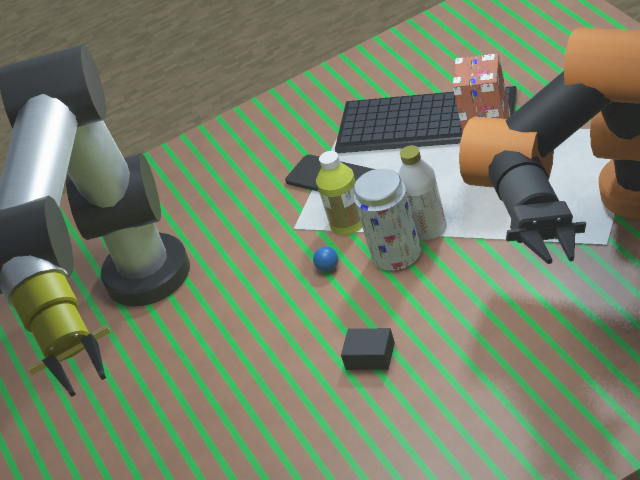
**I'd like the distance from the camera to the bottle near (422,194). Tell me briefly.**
Maybe 2.27 metres.

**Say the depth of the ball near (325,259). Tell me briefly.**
The camera is 2.30 metres from the ball near (325,259).

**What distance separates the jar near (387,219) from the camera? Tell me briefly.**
Approximately 2.22 metres.

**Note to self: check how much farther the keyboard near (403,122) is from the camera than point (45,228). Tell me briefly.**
About 0.64 metres further away.

